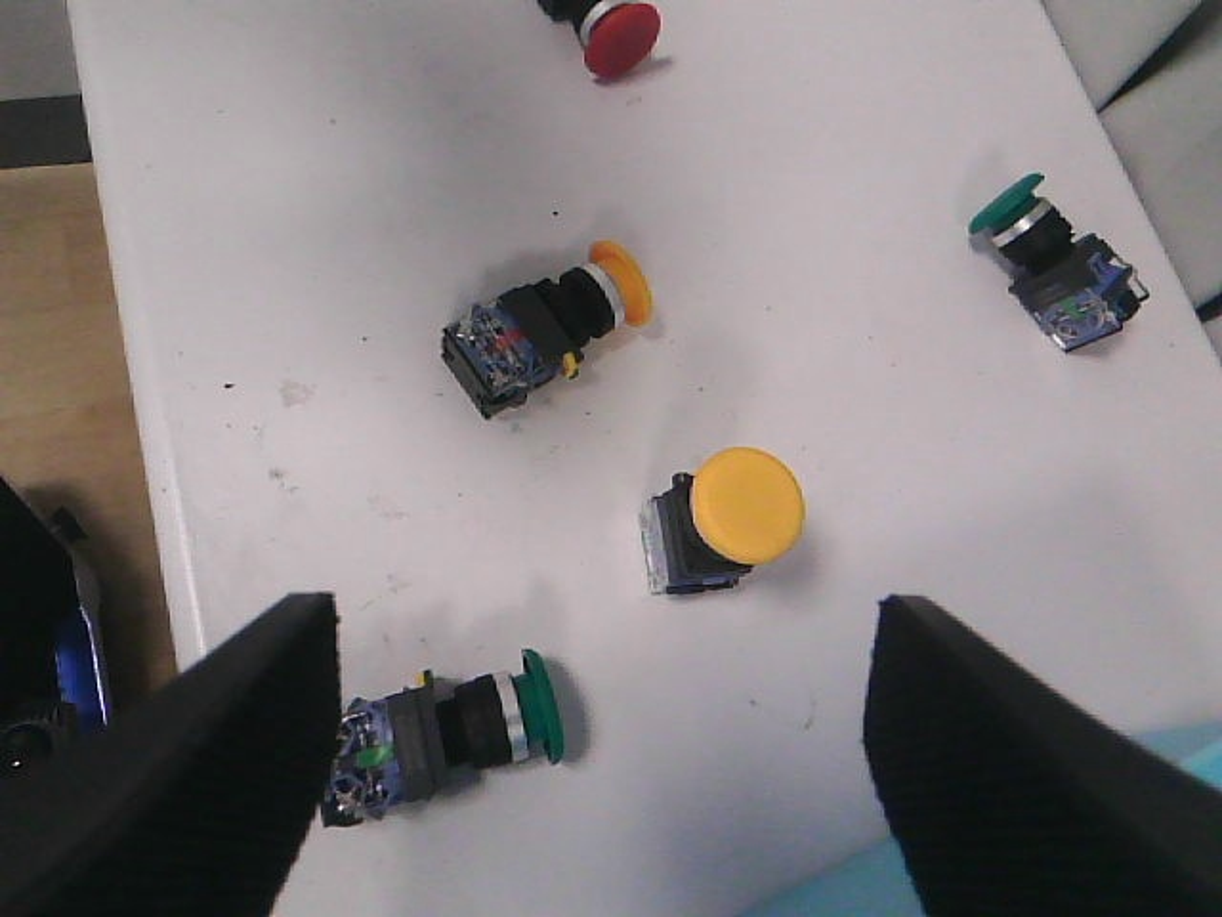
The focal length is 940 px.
- Quick one: the yellow button at (749, 507) narrower than 8 centimetres?
(A) No
(B) Yes
- B
- For reaching the yellow button at (749, 507), does the red button at (625, 33) go up or down in the picture?
(A) down
(B) up
- A
